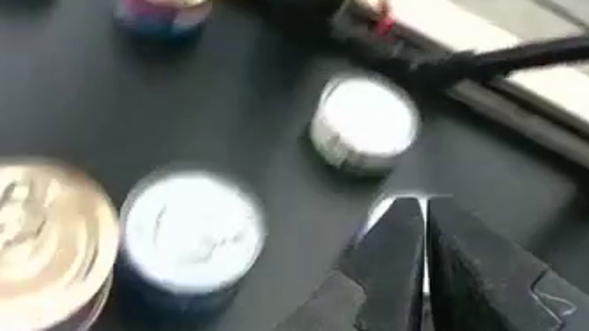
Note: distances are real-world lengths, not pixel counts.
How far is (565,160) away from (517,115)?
6.5 cm

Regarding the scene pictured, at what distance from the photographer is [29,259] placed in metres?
0.273

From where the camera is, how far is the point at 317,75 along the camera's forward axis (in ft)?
1.720

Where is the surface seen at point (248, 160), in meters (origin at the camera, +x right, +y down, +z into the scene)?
(-0.033, -0.005, 0.447)

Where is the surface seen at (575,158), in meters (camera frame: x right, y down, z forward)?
(0.282, -0.006, 0.543)

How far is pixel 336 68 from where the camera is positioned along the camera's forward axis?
0.538 metres

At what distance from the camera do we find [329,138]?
0.454 metres

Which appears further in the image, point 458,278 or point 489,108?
point 489,108

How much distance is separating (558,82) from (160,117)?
1.471 feet

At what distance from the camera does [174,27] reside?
486 millimetres

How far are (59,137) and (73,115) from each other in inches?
0.84

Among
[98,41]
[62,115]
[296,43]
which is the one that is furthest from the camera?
[296,43]

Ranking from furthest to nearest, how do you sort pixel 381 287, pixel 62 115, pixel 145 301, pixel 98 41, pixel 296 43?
pixel 296 43 → pixel 98 41 → pixel 62 115 → pixel 145 301 → pixel 381 287

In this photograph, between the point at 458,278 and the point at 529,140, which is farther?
the point at 529,140

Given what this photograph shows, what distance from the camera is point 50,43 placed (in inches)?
18.07

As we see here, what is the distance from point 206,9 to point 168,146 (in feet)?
0.436

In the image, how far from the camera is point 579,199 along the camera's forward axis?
0.527 m

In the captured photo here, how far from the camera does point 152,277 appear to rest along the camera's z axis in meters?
0.340

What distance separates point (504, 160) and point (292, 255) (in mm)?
243

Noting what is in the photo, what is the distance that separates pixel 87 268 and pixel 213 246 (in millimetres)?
97

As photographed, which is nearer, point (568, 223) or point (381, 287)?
point (381, 287)

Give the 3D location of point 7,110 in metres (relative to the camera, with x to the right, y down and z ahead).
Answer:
(-0.192, -0.038, 0.415)

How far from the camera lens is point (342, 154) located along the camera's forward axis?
45.2 cm
